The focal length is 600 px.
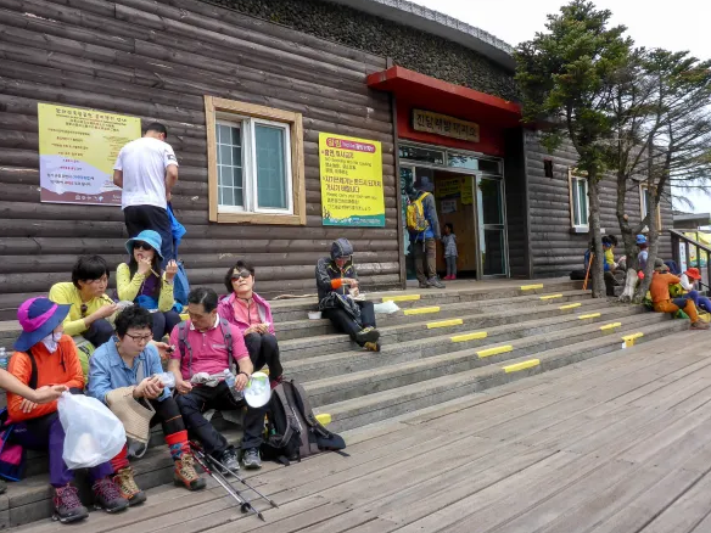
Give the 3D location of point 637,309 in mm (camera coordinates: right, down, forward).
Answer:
(4710, 722, 9853)

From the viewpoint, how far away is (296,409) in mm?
4189

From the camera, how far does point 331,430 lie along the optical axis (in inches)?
179

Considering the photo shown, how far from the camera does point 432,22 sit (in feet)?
31.5

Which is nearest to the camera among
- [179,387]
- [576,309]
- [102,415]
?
[102,415]

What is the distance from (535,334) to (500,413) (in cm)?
285

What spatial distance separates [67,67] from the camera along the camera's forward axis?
587 centimetres

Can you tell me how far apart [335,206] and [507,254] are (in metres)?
5.25

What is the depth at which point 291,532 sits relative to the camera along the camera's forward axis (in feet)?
9.52

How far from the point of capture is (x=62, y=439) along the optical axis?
3.23m

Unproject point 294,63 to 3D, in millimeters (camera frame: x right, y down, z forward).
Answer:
(-803, -2652, 7793)

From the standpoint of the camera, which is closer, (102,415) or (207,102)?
(102,415)

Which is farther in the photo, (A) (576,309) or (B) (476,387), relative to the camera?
(A) (576,309)

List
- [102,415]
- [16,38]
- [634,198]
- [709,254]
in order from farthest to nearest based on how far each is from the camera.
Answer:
[634,198], [709,254], [16,38], [102,415]

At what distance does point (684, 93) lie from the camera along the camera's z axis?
29.8 ft

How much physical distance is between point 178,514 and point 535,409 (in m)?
3.16

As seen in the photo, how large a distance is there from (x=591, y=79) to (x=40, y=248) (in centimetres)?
783

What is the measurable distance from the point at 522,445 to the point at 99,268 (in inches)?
124

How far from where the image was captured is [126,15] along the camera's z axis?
6.32m

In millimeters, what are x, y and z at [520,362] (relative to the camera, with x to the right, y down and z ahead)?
(1848, 1070, 6632)

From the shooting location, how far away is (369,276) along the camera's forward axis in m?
8.62

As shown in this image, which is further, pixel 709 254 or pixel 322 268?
pixel 709 254

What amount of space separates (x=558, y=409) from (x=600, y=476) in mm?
1612
